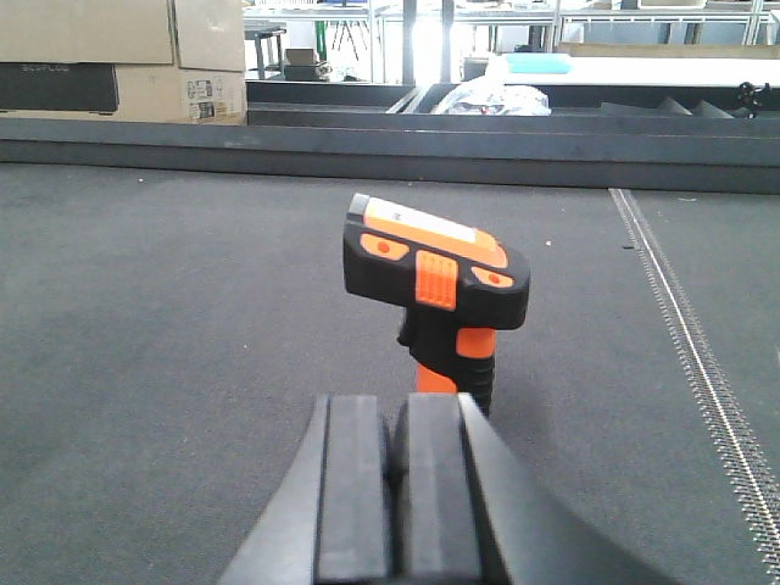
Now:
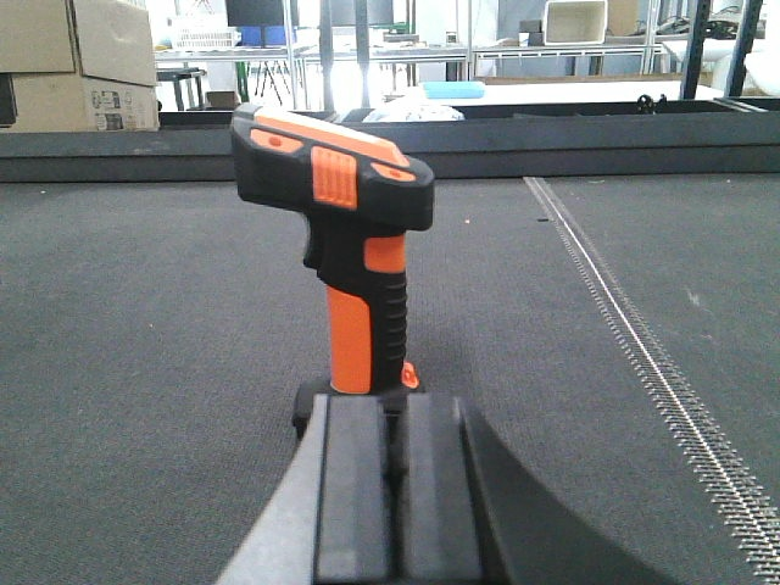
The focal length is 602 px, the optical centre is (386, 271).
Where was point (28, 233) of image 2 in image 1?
[131, 228]
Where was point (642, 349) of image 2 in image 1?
[724, 419]
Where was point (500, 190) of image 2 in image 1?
[583, 205]
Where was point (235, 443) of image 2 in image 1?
hidden
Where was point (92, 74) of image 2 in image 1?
[188, 66]
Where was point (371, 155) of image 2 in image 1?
[471, 257]
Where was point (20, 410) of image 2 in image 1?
[134, 431]
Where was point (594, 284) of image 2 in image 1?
[677, 334]
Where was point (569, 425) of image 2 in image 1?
[644, 505]
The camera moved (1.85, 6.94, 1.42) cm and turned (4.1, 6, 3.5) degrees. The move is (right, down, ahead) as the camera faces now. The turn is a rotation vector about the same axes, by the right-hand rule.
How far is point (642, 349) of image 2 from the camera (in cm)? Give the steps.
In image 1: (724, 419)
Lens distortion: small
Corrected for the turn = (724, 419) rotated by (-4.1, -6, -3.5) degrees = (660, 438)
Disparity in y = 438 - 349 = 89 px
Pixels from centre = 438 - 271 = 167 px
Depth = (focal length * move down - pixels from centre * move ahead) / disparity = (602 * 6.94 - 167 * 1.42) / 89 = (4177.88 - 237.14) / 89 = 3940.74 / 89 = 44.3 cm
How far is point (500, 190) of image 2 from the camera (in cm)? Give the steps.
In image 1: (583, 205)
Lens distortion: small
Corrected for the turn = (583, 205) rotated by (-4.1, -6, -3.5) degrees = (511, 240)
Disparity in y = 240 - 190 = 50 px
Pixels from centre = 240 - 271 = -31 px
Depth = (focal length * move down - pixels from centre * move ahead) / disparity = (602 * 6.94 - (-31) * 1.42) / 50 = (4177.88 - (-44.02)) / 50 = 4221.9 / 50 = 84.4 cm
